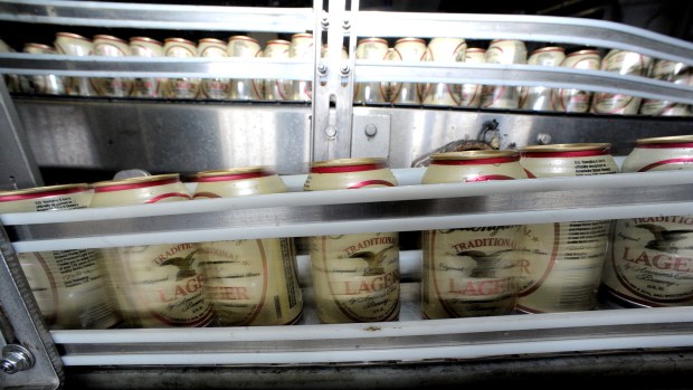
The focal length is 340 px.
camera range to the can lid located at column 135, row 182 ... 22.3 cm
the gold can body located at column 471, row 249 depth ... 21.8 cm
distance the can lid located at column 135, row 182 to the gold can body located at column 471, row 249 ... 22.3 cm
the aluminum can located at column 562, row 244 to the can rim located at column 566, row 148 straight line ... 6.3 cm
more distant of the surface at column 8, row 153 / the surface at column 672, row 277 ... the surface at column 8, row 153
the surface at column 672, row 277 → the surface at column 458, row 210 length ... 15.8 cm
depth at the aluminum can located at column 562, row 244 ... 22.3 cm
